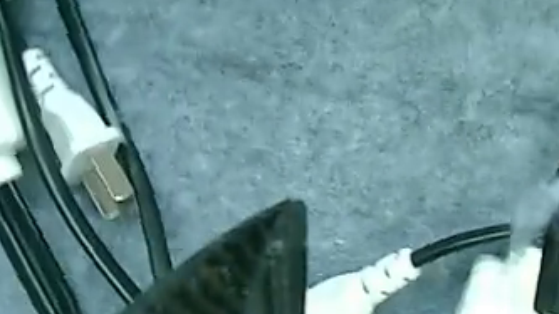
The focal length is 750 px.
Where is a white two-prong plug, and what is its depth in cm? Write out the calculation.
Position in the image: (86, 141)
Opposite edges: (51, 140), (103, 121)
Size in pixels = sqrt((103 - 51)^2 + (140 - 121)^2) = 55 px
True size: about 1.5 cm
Distance from the camera = focal length * true size / size in pixels = 750 * 1.5 / 55 = 20.5 cm
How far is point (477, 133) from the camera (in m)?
0.207
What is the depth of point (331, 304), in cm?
20.3
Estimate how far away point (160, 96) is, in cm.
22.6
